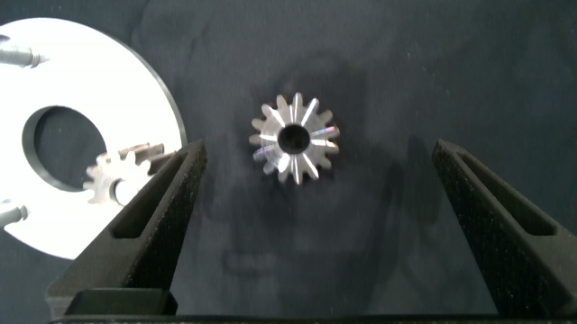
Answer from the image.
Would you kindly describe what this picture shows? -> A small metal gear lies on a dark surface between two dark gripper fingers, with a pale round plate holding metal pegs and another small gear at the left.
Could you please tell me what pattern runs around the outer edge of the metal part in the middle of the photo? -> Its outer edge has a ring of evenly spaced teeth.
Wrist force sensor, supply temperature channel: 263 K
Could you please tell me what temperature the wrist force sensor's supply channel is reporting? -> The channel is reporting 263 K.
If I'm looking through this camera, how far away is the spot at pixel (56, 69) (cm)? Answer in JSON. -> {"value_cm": 15.4}
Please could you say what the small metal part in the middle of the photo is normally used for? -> It is normally used to pass rotation and torque between parts of a machine.
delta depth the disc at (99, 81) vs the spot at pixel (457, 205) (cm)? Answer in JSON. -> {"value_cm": 4.8}
